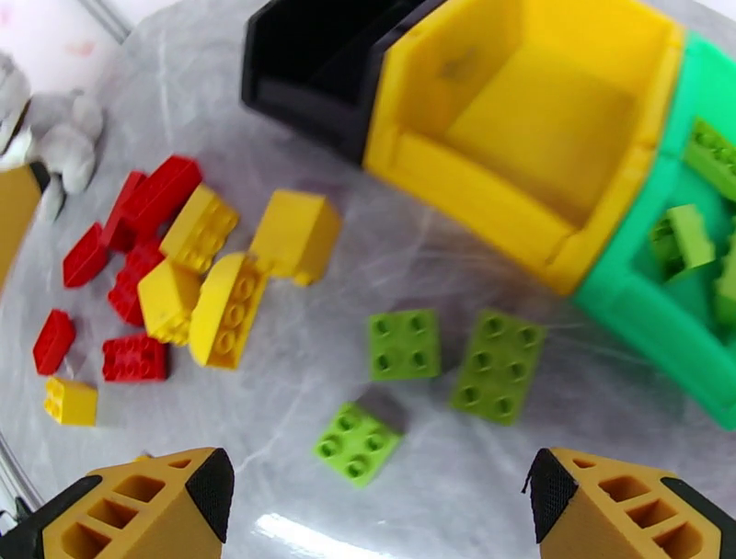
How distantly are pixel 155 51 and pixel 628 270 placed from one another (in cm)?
55.5

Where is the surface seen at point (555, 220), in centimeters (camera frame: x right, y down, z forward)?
(7.4, -2.6, 14.9)

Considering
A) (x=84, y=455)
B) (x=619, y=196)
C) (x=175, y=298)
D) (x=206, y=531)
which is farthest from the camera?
(x=84, y=455)

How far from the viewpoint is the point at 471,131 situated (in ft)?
0.710

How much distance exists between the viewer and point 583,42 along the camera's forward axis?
19.2cm

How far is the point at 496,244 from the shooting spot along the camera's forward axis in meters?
0.169

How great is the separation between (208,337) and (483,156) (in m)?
0.183

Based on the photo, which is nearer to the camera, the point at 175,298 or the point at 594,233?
the point at 594,233

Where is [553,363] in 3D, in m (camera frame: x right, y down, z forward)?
(0.087, 0.040, 0.175)

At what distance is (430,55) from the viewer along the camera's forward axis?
0.162 m

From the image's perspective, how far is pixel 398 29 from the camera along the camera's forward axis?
0.157 metres

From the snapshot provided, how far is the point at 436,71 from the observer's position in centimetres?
17.3

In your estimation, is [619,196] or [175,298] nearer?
[619,196]

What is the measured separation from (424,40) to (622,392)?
0.197 meters

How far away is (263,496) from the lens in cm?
19.0

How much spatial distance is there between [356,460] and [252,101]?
22.6 centimetres

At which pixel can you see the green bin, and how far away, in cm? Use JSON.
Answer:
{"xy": [661, 322], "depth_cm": 12.8}

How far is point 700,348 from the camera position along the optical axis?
119mm
